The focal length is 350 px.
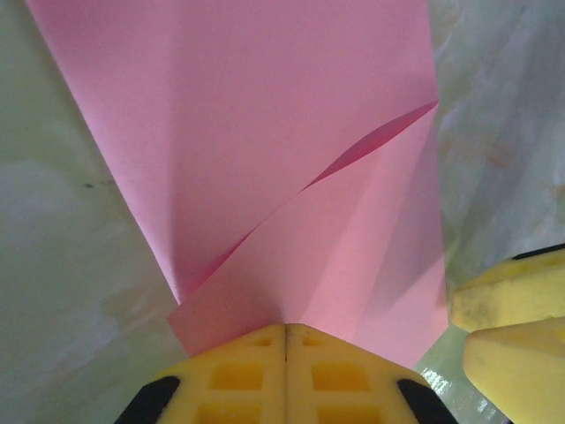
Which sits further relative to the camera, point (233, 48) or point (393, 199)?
point (393, 199)

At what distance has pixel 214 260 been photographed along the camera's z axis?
77mm

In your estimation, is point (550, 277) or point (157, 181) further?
point (550, 277)

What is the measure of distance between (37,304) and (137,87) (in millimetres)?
41

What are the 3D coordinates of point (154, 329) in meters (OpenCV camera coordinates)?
(-0.027, 0.025, 0.072)

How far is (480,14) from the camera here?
0.12 meters

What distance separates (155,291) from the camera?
0.07 meters

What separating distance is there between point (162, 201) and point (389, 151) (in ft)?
0.23

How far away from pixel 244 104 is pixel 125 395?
6.6 centimetres

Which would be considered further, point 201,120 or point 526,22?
point 526,22

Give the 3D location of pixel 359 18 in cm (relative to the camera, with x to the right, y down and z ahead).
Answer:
(2.0, -4.9, 8.8)

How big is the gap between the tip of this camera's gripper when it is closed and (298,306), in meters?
0.005

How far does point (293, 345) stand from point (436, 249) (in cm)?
8.6

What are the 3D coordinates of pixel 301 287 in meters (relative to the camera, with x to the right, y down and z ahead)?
(0.005, 0.021, 0.095)

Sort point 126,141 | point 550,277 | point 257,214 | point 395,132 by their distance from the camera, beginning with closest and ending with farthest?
point 126,141 → point 257,214 → point 395,132 → point 550,277

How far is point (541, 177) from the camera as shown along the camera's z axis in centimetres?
19.3

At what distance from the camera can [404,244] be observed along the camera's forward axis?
0.12 m

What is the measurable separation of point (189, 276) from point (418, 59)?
91 millimetres

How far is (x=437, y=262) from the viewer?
0.459 feet

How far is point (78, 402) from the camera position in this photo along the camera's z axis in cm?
6.6

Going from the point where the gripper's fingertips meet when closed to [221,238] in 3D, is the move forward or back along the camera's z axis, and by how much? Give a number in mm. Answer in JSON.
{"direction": "back", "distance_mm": 18}

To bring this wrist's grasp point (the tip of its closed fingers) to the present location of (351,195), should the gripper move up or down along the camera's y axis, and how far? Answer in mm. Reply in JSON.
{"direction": "up", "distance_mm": 34}

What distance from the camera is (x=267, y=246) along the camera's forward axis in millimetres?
85

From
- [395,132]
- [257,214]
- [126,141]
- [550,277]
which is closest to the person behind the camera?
[126,141]

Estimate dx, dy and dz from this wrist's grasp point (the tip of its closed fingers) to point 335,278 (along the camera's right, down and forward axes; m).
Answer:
(0.015, -0.010, 0.008)

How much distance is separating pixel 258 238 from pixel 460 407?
18.4cm

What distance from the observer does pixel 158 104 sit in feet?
0.21
